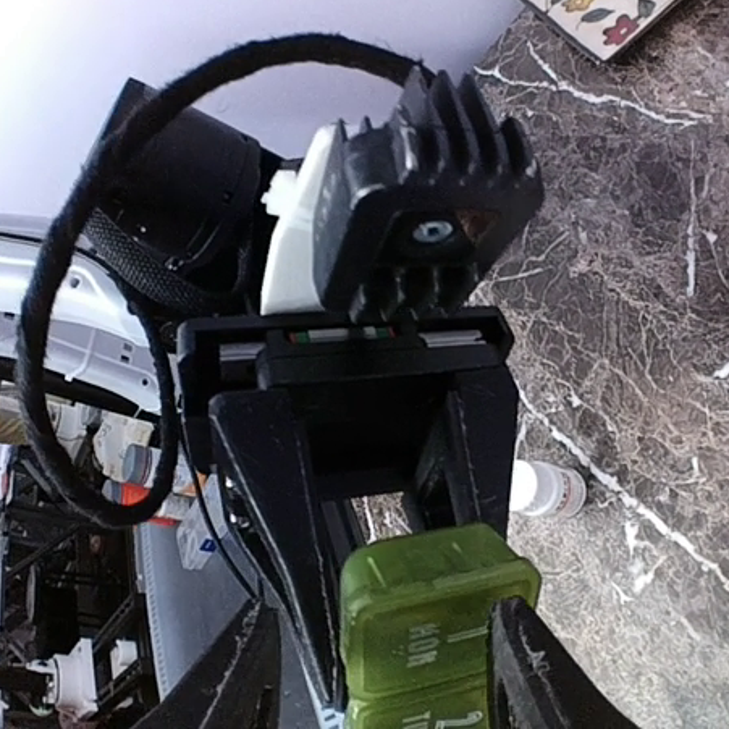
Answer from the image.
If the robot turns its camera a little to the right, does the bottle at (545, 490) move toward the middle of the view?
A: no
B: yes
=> B: yes
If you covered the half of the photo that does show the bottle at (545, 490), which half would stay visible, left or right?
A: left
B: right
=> A: left
